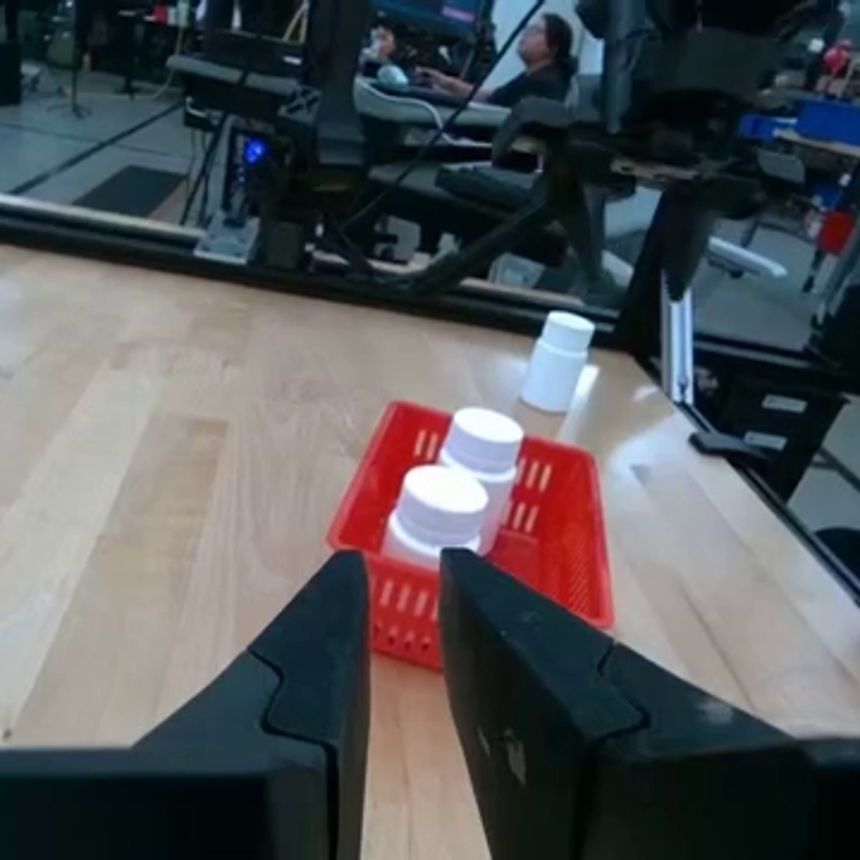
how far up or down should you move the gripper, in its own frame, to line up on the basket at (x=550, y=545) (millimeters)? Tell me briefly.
It's 133 millimetres down.
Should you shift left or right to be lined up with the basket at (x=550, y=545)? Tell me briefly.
Right, judging by the image.
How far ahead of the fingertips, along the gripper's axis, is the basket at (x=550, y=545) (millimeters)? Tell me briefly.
Looks like 259 millimetres.
